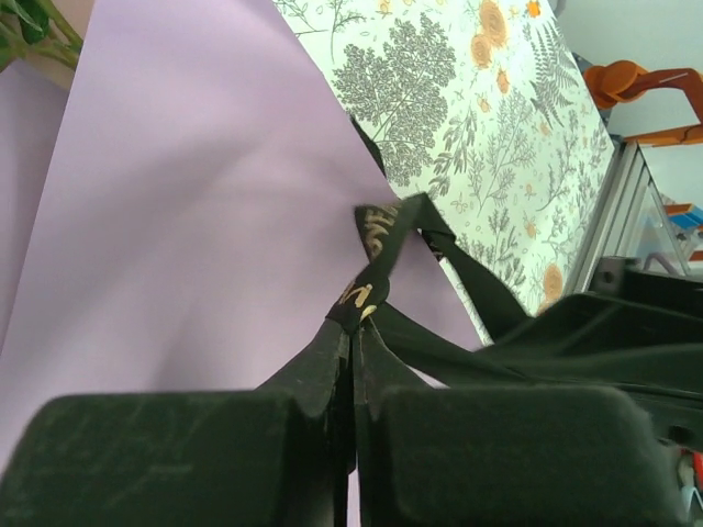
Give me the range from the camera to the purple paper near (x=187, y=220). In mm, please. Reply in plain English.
Measured from the camera, the purple paper near (x=187, y=220) is 220 mm away.

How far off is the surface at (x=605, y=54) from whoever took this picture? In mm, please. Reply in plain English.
The camera depth at the surface at (x=605, y=54) is 554 mm.

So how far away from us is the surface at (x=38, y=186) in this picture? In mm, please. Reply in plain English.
The depth of the surface at (x=38, y=186) is 179 mm.

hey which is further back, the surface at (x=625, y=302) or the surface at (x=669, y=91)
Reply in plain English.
Of the surface at (x=625, y=302) and the surface at (x=669, y=91), the more remote from the camera is the surface at (x=669, y=91).

